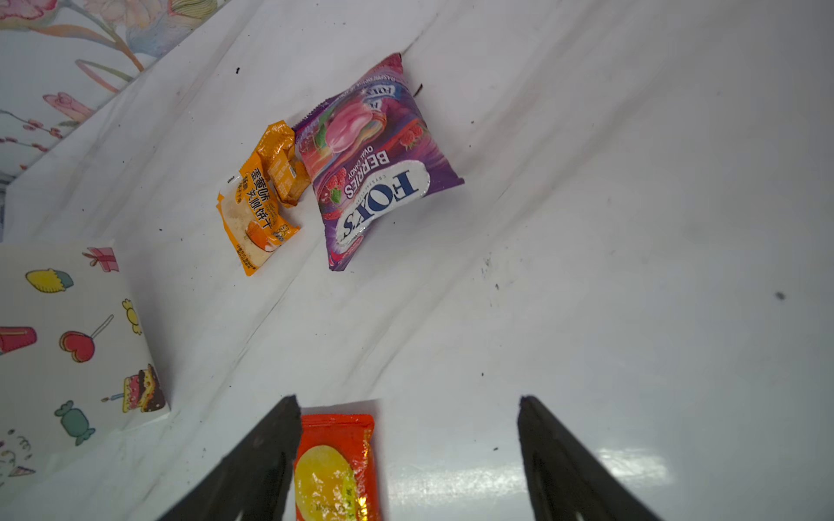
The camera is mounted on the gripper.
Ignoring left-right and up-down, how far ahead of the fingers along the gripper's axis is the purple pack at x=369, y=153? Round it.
18 centimetres more.
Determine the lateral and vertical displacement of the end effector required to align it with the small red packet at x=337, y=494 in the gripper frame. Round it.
Go 5 centimetres left and 18 centimetres down.
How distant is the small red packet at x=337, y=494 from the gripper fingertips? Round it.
20 centimetres.
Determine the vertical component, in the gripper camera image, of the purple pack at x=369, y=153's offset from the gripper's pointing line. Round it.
Should be 4 centimetres up.
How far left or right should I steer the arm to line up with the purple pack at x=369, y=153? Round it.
3 centimetres left, roughly.
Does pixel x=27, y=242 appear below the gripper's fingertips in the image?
No.
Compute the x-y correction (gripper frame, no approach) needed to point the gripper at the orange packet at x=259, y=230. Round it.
The gripper should go 15 centimetres left and 3 centimetres down.
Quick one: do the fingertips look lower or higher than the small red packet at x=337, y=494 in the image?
In the image, the fingertips appear higher than the small red packet at x=337, y=494.
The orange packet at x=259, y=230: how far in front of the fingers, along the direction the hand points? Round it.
The orange packet at x=259, y=230 is 21 centimetres ahead.
